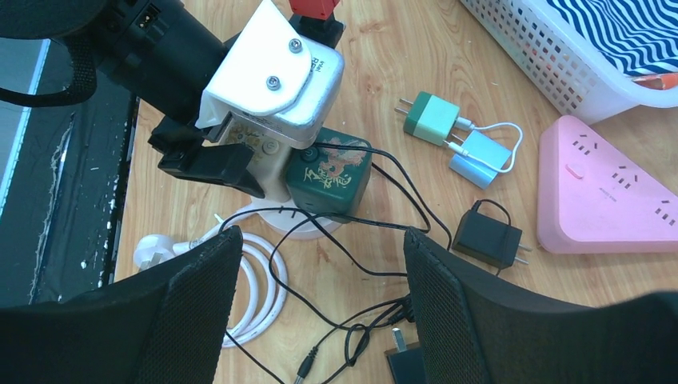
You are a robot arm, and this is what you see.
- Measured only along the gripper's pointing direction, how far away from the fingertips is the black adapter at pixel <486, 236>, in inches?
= 3.2
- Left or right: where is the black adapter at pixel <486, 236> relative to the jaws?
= right
